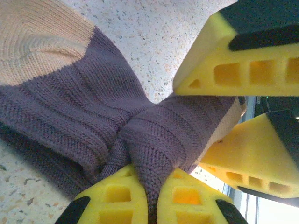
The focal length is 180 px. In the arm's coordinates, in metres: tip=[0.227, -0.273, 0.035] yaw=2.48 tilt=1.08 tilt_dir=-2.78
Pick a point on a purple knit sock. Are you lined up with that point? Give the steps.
Purple knit sock: at (84, 107)
Going straight down, the gripper lands at: (121, 179)
Error right in the picture ≈ -0.034 m
Error up in the picture ≈ 0.034 m
Picture right, in the arm's axes = (cos(yaw), sin(yaw)) = (cos(2.48), sin(2.48)) = (-0.789, 0.614)
Picture up, in the arm's axes = (-sin(yaw), cos(yaw)) = (-0.614, -0.789)
Move = error right × picture right + error up × picture up = -0.034 × (-0.789, 0.614) + 0.034 × (-0.614, -0.789) = (0.006, -0.048) m
Goal = tip + move = (0.227, -0.273) + (0.006, -0.048) = (0.233, -0.321) m
Distance to move = √(0.006² + (-0.048)²) = 0.048 m
Lined up (within 0.02 m)? 0.048 ≥ 0.02, so no
